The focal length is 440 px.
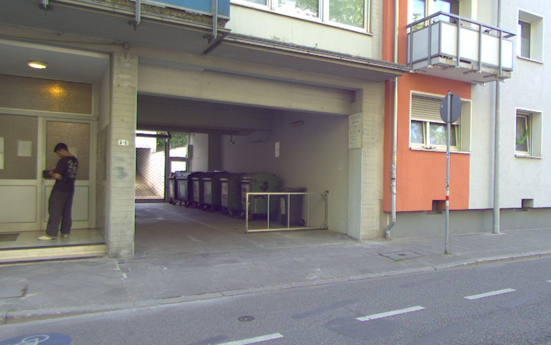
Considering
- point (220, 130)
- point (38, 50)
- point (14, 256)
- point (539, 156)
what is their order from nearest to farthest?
1. point (14, 256)
2. point (38, 50)
3. point (539, 156)
4. point (220, 130)

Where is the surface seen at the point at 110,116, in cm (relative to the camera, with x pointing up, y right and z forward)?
(90, -277, 768)

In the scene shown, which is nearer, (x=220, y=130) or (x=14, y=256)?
(x=14, y=256)

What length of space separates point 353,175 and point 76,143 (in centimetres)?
610

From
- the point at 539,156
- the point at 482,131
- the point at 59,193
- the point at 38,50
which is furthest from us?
the point at 539,156

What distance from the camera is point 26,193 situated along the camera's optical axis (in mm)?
9394

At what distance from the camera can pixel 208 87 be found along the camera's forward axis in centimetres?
892

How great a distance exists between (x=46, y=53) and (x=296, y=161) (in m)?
7.04

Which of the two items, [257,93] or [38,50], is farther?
[257,93]

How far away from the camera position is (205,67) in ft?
29.4

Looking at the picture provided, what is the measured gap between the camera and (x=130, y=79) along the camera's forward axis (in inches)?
307

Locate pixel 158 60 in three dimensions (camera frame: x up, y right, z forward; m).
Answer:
(2.02, -2.17, 8.43)

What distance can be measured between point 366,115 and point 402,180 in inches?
68.0

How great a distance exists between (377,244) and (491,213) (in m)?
4.35

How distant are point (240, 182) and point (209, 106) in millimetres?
2476

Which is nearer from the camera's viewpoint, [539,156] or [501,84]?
[501,84]

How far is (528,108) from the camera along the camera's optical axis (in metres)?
12.6

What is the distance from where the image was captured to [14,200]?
929 cm

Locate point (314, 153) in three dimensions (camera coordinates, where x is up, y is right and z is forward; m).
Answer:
(0.51, 1.09, 12.09)

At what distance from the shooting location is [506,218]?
40.2ft

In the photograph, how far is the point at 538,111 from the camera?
12587mm

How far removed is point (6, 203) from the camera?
923 centimetres

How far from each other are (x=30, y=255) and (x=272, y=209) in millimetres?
7285
